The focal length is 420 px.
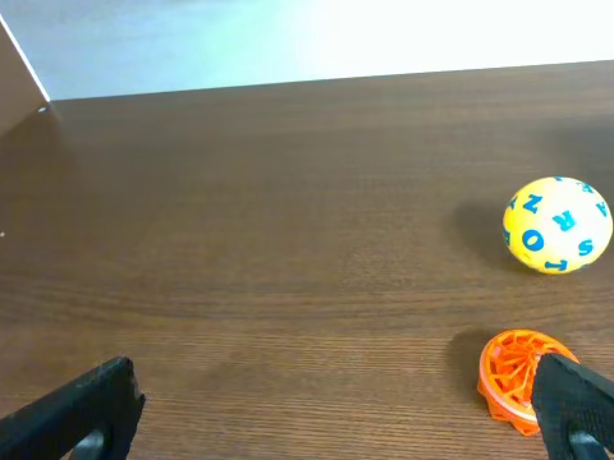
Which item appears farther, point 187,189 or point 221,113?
point 221,113

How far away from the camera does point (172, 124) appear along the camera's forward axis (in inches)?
22.02

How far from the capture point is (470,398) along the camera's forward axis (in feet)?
0.74

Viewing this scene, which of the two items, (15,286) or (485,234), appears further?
(15,286)

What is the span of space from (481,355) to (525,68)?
1.520 feet

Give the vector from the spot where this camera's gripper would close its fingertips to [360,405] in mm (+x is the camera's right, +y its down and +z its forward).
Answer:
(23, 66, 139)

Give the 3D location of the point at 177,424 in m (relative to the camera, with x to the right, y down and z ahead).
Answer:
(-0.075, 0.113, 0.246)

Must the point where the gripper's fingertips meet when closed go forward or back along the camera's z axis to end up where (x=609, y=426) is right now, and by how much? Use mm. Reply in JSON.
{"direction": "back", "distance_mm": 29}

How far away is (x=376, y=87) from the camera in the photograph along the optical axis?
0.55m

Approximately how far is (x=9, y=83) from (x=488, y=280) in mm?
702

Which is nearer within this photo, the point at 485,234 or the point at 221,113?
the point at 485,234

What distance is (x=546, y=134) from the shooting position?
40.6 centimetres

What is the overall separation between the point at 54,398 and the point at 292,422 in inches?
7.09

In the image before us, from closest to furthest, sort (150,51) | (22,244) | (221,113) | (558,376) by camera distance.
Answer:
(558,376)
(22,244)
(221,113)
(150,51)

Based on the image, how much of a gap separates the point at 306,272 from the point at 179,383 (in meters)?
0.12

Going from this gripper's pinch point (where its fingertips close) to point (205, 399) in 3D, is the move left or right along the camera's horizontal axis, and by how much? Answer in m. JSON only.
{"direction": "left", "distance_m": 0.068}

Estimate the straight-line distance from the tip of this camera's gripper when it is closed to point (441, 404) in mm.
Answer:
160

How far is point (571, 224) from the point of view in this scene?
238 mm

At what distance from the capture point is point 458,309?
0.883ft

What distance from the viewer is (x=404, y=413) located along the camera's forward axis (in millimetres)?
226

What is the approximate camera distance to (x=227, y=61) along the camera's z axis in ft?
1.99

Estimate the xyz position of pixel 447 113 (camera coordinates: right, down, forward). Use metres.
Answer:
(0.163, -0.136, 0.469)

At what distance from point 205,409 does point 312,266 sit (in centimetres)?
12.5

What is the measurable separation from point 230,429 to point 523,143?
0.37 m

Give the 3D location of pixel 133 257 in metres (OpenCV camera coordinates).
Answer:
(-0.147, 0.023, 0.368)

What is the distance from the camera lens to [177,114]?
1.910 ft

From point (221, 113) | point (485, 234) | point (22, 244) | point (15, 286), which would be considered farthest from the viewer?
point (221, 113)
